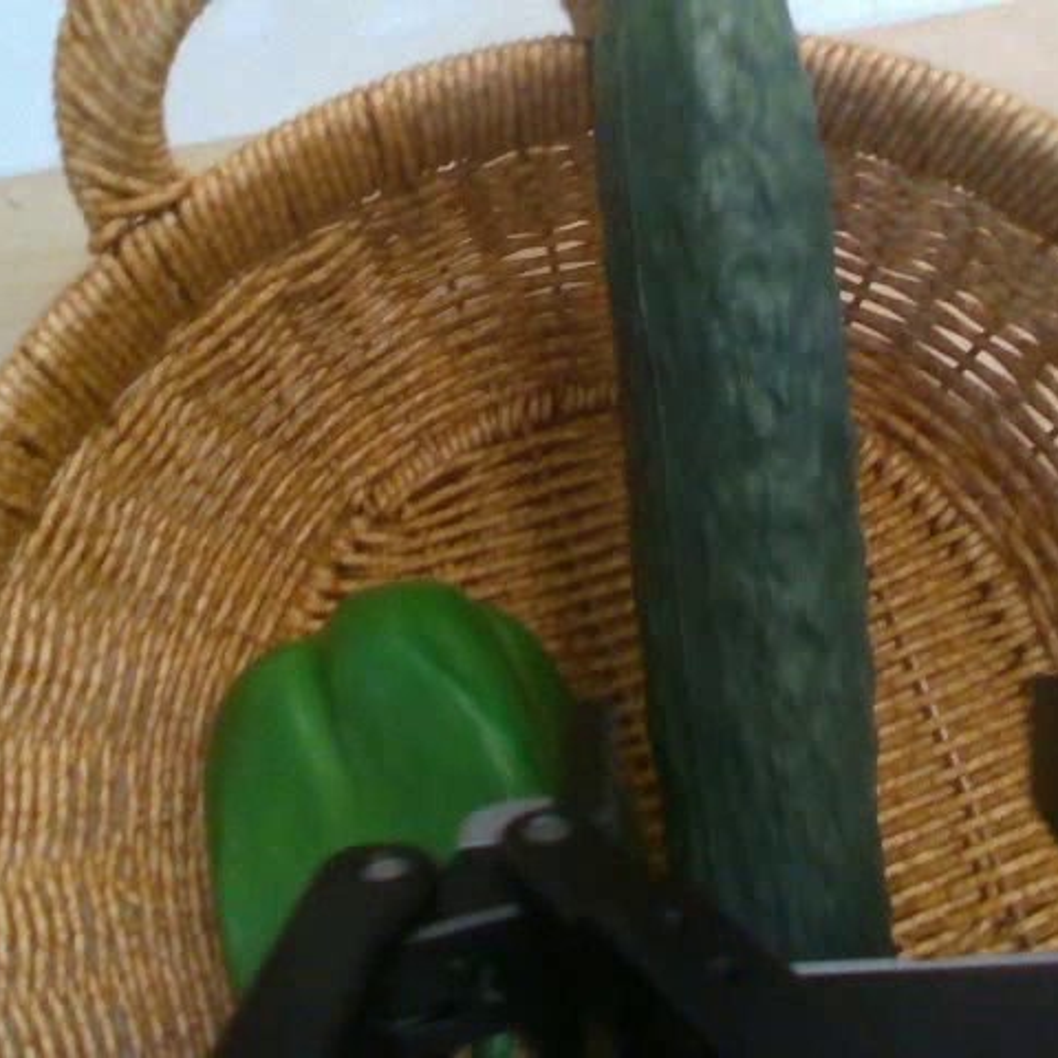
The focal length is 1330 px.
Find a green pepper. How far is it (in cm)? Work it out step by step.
Position in the image: (378, 730)
Edges: (209, 850), (539, 644)
Apparent size = sqrt((539 - 209)^2 + (850 - 644)^2) = 389 px
Real size: about 6.8 cm
Distance = focal length * real size / apparent size = 1330 * 6.8 / 389 = 23.2 cm
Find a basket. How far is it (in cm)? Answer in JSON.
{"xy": [203, 444], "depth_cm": 27.3}
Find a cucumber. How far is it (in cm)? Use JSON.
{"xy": [732, 444], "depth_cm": 17.0}
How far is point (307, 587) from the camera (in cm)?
29.1
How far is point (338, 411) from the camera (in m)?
0.288
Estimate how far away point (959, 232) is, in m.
0.254
